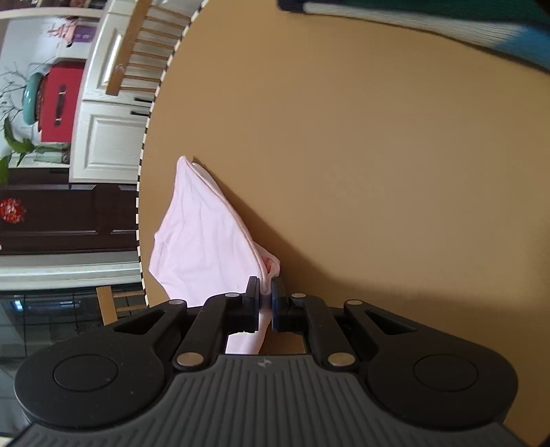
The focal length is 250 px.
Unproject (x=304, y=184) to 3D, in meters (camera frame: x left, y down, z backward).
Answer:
(-0.027, -0.030, -0.179)

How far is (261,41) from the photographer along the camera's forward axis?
0.720 feet

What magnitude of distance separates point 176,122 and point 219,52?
5.85 inches

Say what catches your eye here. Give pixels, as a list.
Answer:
- pink garment (206, 233)

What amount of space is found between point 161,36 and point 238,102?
94.6cm

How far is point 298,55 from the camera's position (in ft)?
0.591

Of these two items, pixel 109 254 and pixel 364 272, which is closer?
pixel 364 272

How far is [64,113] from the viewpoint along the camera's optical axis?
846mm

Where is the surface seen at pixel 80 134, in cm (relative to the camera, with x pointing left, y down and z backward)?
(88.8, -43.7, -94.5)

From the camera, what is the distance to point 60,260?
69.01 inches

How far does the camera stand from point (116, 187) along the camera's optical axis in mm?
1719

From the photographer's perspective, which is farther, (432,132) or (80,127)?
(80,127)

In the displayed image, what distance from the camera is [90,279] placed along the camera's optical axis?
1.901m

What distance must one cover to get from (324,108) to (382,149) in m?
0.056

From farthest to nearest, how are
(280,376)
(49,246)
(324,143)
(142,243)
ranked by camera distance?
(49,246) > (142,243) > (324,143) > (280,376)

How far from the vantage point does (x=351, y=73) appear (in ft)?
0.473

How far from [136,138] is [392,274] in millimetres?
1303

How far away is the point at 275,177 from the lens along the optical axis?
20.3cm
